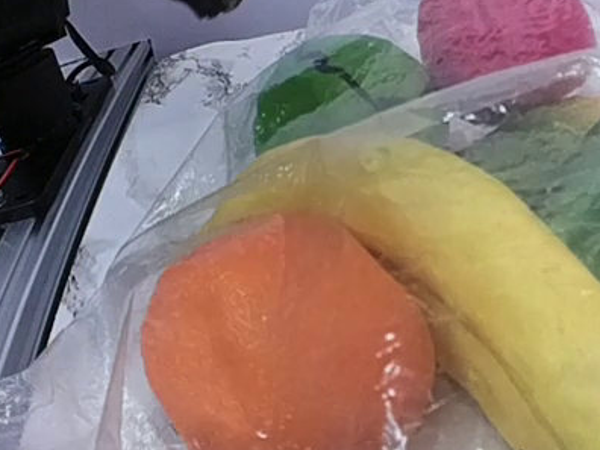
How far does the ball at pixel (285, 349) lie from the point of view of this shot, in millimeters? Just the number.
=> 111
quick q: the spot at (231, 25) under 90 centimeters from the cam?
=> yep
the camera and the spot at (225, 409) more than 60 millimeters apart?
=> yep
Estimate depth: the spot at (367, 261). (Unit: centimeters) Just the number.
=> 12.3
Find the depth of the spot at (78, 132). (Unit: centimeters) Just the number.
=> 34.4
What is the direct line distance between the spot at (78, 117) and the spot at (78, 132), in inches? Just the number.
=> 0.9
